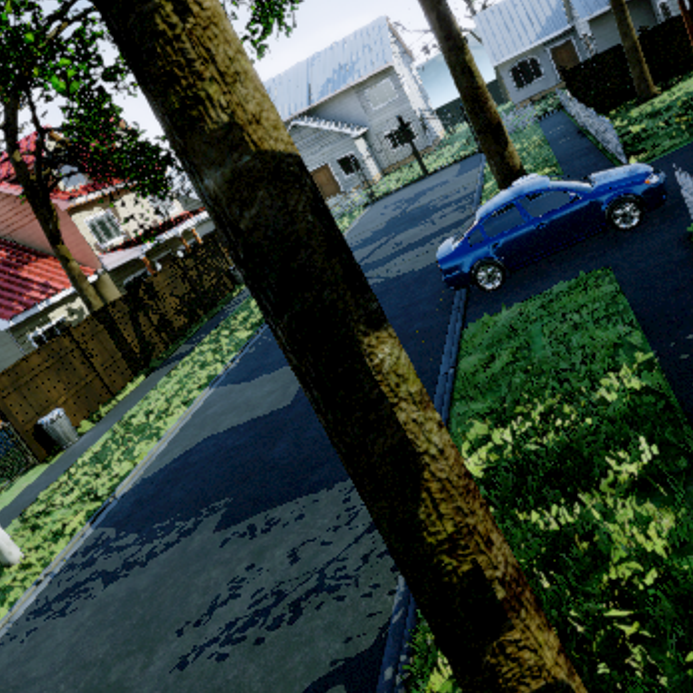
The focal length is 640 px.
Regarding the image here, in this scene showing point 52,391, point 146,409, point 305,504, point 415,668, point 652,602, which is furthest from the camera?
point 52,391

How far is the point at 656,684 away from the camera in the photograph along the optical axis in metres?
4.04

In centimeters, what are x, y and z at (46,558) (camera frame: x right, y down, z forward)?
(-498, 351, 1173)

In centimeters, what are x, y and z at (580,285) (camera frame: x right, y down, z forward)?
(387, -102, 1008)

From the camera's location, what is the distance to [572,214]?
36.6 feet

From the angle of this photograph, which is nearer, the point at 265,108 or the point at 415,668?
the point at 265,108

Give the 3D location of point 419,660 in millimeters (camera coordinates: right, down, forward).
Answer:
(629, 2547, 5420)

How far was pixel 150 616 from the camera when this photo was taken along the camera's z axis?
825 cm

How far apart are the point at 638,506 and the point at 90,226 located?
89.3 ft

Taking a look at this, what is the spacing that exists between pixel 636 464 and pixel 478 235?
7.16m

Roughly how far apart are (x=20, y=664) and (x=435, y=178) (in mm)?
27072

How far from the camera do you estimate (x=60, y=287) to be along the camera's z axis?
85.4 ft

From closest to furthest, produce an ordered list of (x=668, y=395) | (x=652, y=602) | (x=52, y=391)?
(x=652, y=602), (x=668, y=395), (x=52, y=391)

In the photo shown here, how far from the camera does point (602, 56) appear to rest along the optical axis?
884 inches

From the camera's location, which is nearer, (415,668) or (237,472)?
(415,668)

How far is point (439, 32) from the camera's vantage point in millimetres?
16819

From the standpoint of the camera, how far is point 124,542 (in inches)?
419

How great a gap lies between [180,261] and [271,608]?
800 inches

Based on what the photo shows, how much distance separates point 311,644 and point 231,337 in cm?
1467

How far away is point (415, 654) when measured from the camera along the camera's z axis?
209 inches

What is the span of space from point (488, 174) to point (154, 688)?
2141 cm

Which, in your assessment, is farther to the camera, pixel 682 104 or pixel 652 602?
pixel 682 104

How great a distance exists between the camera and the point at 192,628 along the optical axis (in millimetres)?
7554
